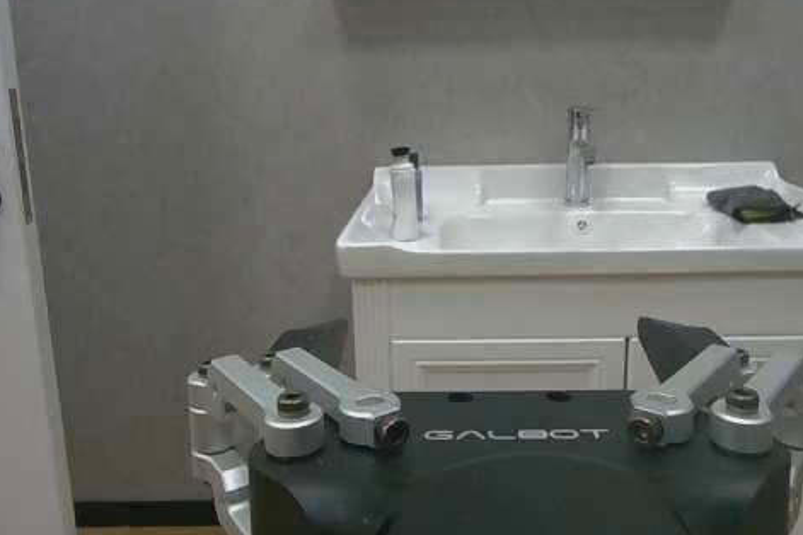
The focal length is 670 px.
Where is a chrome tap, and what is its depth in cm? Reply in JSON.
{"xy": [580, 154], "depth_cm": 126.6}
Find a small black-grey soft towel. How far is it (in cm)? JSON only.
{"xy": [756, 205], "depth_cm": 114.5}
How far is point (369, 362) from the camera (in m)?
0.939
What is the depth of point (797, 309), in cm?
92.3
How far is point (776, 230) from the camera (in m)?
1.107
